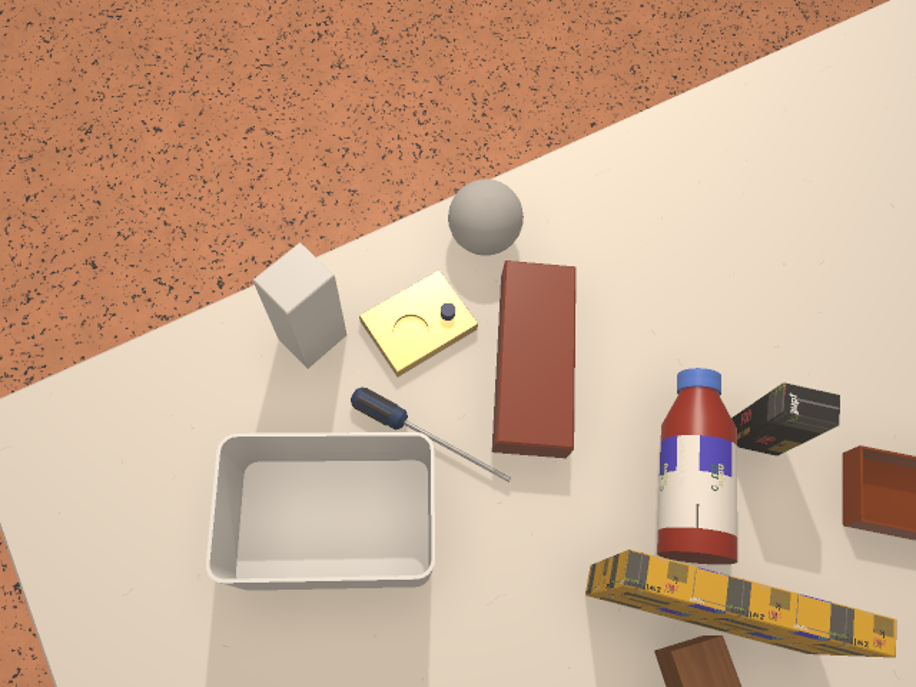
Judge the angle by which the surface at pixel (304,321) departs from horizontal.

about 90°

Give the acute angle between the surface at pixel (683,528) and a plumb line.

about 50°

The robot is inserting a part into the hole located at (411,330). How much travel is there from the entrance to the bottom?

about 0.4cm

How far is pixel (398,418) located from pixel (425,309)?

about 8.6cm

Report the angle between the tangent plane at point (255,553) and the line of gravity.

about 90°

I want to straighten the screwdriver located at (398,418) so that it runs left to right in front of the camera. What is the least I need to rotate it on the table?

about 29°

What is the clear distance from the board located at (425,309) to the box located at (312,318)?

about 1.4cm

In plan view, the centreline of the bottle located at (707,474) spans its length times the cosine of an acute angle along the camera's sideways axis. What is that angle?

about 82°

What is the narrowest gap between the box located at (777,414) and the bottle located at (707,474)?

about 0.6cm

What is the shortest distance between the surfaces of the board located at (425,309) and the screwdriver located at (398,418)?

about 2.0cm

